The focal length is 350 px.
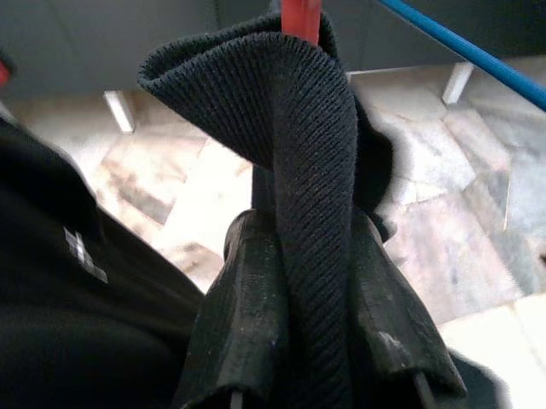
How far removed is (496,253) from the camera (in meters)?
0.86

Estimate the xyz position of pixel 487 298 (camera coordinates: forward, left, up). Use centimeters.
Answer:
(79.0, -48.7, -22.0)

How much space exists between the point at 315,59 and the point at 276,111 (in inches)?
0.48

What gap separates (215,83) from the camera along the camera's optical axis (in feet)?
0.23

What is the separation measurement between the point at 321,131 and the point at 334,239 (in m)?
0.02

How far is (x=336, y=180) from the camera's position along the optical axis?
0.06 m

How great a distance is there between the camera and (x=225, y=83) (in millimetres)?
71

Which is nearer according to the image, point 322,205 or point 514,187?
point 322,205

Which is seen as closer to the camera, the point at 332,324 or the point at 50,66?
the point at 332,324

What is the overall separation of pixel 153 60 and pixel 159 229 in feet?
3.01

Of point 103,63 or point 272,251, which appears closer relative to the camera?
point 272,251

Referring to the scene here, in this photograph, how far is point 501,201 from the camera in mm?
952

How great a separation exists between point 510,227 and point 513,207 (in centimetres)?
7.1

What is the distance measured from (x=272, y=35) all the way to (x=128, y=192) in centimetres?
105.4

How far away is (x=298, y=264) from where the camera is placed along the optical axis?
0.06 m

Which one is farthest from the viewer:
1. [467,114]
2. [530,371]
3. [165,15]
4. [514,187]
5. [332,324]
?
[467,114]

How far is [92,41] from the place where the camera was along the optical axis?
2.853 feet

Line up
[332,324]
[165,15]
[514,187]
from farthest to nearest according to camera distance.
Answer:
[514,187] → [165,15] → [332,324]

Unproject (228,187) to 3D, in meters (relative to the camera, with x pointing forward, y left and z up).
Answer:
(1.017, 0.142, 0.045)

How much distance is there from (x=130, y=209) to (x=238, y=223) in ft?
3.25

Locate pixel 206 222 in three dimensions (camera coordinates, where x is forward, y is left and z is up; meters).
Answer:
(0.946, 0.191, -0.054)

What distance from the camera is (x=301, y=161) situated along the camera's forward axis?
0.210ft

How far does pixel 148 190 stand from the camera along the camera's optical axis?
1.02 metres
